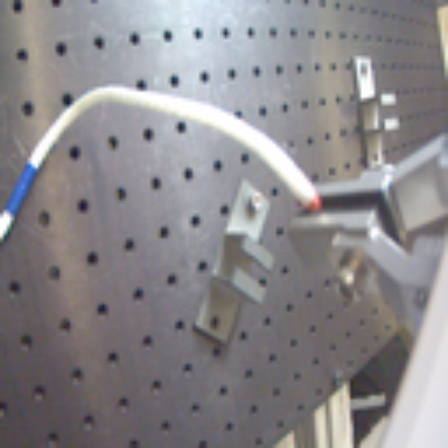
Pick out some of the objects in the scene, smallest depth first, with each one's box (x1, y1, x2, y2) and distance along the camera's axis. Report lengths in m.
metal bracket: [196, 182, 273, 343], 0.248 m
metal bracket: [354, 56, 399, 168], 0.359 m

